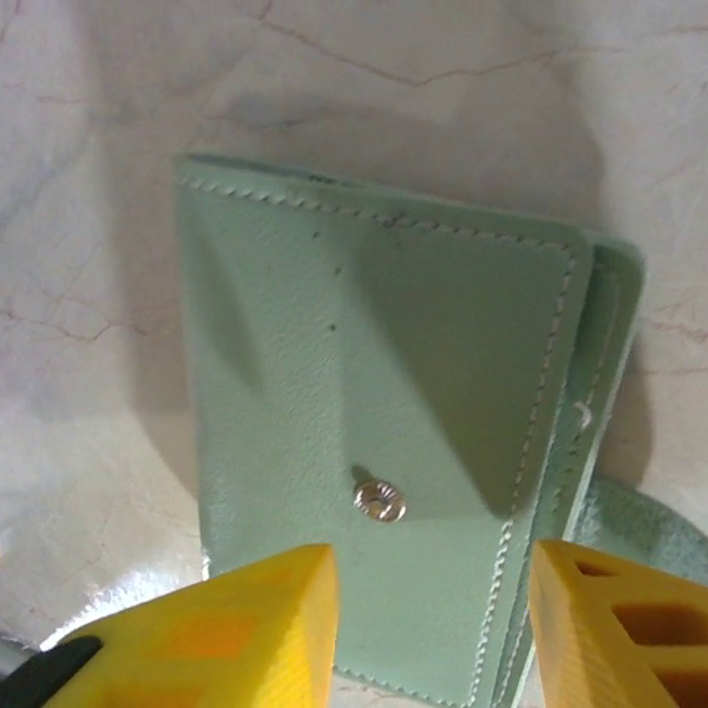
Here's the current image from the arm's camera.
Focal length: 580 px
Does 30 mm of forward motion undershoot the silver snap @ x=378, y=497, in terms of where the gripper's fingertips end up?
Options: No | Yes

No

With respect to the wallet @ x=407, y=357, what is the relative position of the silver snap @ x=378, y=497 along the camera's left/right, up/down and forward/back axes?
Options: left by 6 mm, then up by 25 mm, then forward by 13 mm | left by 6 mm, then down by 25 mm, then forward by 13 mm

left by 6 mm, then down by 25 mm, then forward by 13 mm

